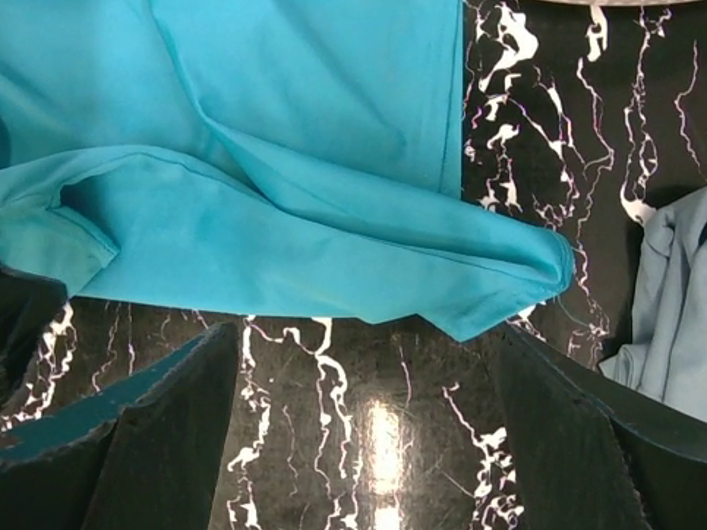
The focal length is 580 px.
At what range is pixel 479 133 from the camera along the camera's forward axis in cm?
36.8

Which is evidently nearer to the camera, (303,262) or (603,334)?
(303,262)

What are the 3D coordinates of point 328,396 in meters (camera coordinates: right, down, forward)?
(-0.016, 0.085, 0.373)

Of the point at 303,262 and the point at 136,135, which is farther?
the point at 136,135

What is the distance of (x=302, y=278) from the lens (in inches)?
13.70

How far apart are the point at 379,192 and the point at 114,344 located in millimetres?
200

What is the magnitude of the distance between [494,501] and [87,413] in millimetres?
338

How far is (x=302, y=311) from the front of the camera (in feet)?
1.186

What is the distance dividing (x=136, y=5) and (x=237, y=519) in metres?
0.339

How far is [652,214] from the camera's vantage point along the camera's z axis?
1.197 ft

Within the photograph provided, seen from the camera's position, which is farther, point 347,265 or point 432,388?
point 432,388

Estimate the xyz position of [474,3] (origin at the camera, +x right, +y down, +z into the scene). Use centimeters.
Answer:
(7.9, -16.9, 36.7)

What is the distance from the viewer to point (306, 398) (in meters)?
0.373

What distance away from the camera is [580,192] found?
0.366m

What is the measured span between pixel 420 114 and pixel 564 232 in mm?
120

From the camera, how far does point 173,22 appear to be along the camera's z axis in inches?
13.42

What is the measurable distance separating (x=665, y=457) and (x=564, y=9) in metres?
0.369

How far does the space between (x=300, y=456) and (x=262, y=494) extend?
0.117ft

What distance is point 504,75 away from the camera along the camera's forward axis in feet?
1.203

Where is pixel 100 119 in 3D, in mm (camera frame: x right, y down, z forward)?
(-163, -94, 371)

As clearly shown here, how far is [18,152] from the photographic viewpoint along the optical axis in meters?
0.371
